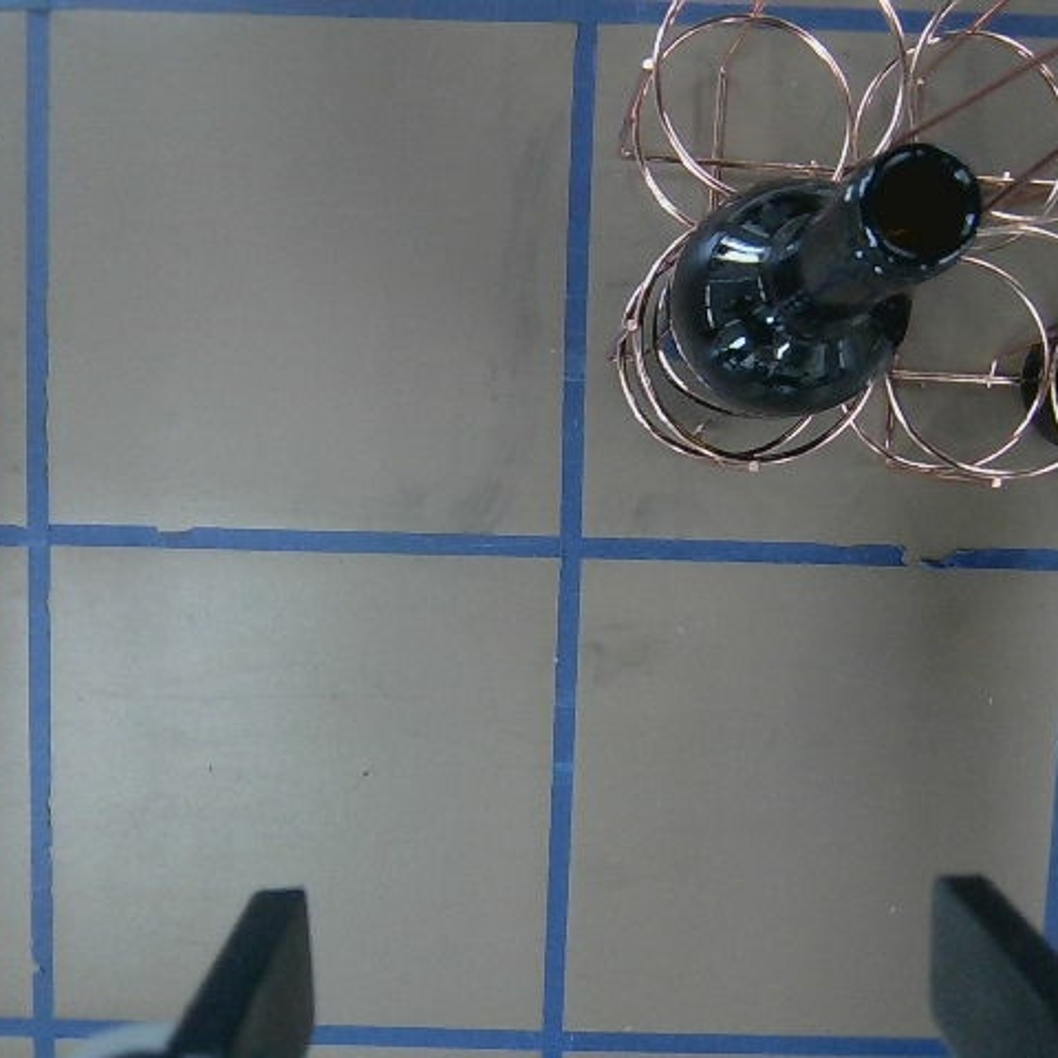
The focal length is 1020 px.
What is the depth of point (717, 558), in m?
0.470
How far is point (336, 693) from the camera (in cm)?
47.4
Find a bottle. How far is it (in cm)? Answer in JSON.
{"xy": [790, 281], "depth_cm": 26.5}
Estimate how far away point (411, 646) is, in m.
0.472
